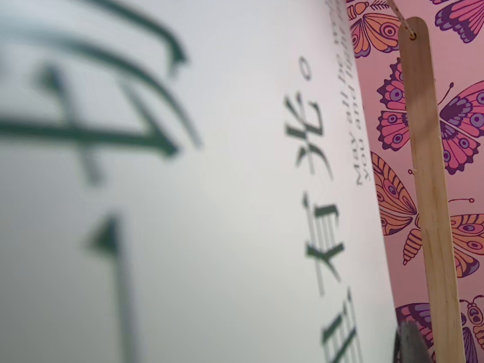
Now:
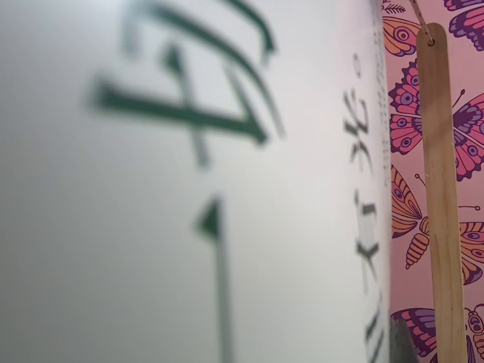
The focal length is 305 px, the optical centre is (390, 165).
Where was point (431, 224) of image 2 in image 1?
[422, 219]
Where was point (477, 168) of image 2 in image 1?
[469, 161]
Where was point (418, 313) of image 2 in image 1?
[418, 308]
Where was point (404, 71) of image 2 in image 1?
[392, 67]
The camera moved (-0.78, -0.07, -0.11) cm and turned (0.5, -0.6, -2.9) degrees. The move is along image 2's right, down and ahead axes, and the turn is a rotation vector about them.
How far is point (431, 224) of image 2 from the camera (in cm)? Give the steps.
Match in image 1: (422, 219)
Lens distortion: small
Without the rotation = (422, 219) rotated by (-0.5, 0.6, 2.9) degrees = (422, 223)
Disparity in x = 422 − 431 = -9 px, too small to triangulate
Depth ≈ 28.1 cm
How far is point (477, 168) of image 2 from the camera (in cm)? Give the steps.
Match in image 1: (469, 161)
Lens distortion: small
Without the rotation = (469, 161) rotated by (-0.5, 0.6, 2.9) degrees = (472, 168)
Disparity in x = 472 − 477 = -5 px, too small to triangulate
Depth ≈ 54.1 cm
